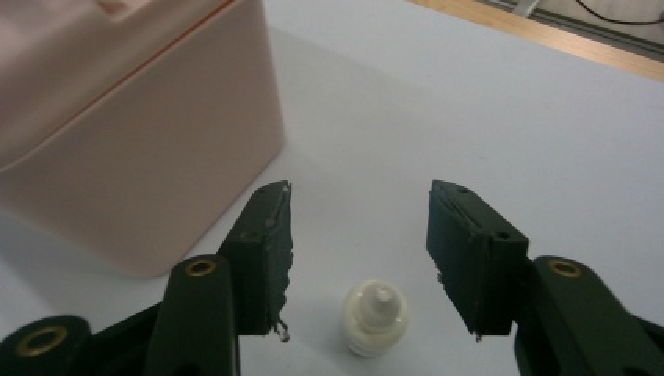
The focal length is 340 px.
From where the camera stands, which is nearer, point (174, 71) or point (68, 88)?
point (68, 88)

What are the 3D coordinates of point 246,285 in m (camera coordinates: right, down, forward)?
(-0.018, 0.021, 0.072)

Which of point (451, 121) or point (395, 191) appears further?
point (451, 121)

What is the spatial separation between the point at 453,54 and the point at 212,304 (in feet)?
1.085

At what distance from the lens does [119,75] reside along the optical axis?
124 mm

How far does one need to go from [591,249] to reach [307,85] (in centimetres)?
24.6

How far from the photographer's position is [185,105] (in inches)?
6.31

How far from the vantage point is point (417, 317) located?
203 mm

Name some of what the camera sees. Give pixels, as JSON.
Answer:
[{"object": "bottle", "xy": [376, 318]}]

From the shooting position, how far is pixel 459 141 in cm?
26.8

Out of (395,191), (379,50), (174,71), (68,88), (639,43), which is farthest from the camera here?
(639,43)

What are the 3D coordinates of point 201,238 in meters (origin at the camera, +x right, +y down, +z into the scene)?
(-0.088, 0.035, 0.231)

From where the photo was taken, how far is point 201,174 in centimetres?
19.7

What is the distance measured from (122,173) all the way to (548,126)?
298 millimetres

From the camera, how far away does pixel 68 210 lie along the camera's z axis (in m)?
0.137

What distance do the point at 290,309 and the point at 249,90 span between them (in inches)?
5.24

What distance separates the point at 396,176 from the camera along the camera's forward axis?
25.3 centimetres

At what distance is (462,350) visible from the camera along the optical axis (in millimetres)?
193
